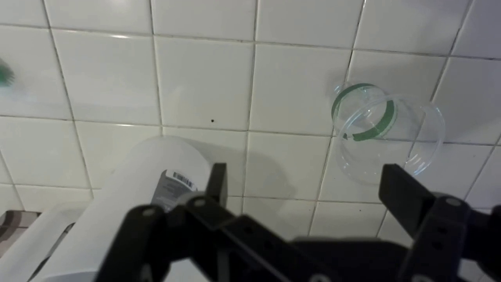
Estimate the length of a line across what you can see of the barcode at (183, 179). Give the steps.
Physical size ≈ 2.5 cm
Opposite edges: (173, 172), (192, 185)
Size in the image = √((192 - 173)² + (185 - 172)²) = 23 px
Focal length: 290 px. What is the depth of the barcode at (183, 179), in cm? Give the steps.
Distance from the camera = focal length × physical size / size in the image = 290 × 2.5 / 23 = 31.5 cm
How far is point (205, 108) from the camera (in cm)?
36.0
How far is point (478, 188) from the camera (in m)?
0.421
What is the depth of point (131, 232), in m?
0.097
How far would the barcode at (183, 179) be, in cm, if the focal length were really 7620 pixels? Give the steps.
Distance from the camera = focal length × physical size / size in the image = 7620 × 2.5 / 23 = 828.3 cm
